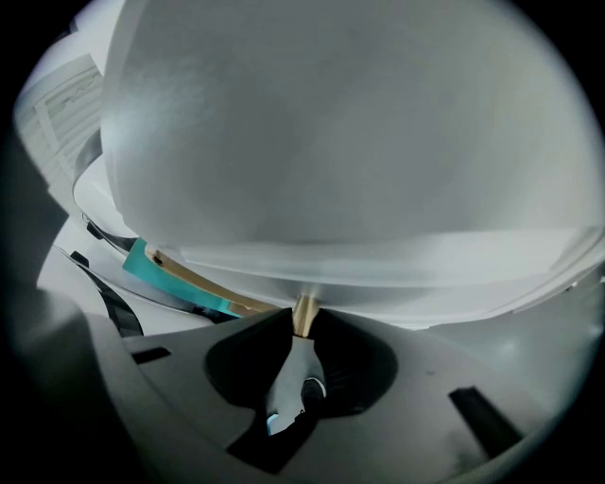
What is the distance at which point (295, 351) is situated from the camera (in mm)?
85

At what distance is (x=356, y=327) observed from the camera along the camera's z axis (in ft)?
0.230

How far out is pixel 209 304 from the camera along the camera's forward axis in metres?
0.385

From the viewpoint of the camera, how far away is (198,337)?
0.166 ft

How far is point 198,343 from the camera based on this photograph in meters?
0.046
